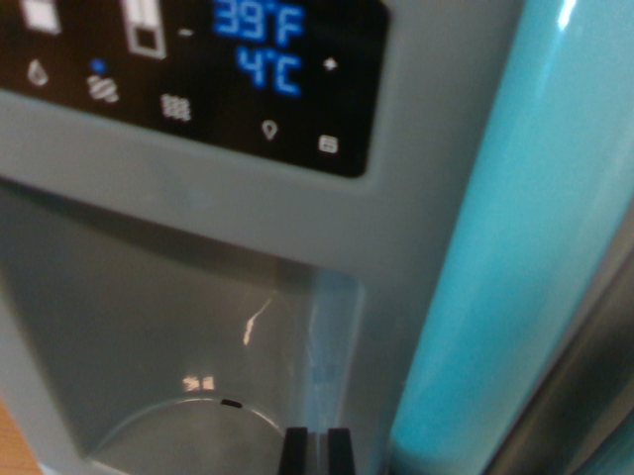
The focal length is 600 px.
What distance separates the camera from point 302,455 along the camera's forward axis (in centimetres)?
12.8

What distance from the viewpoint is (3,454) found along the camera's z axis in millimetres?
450
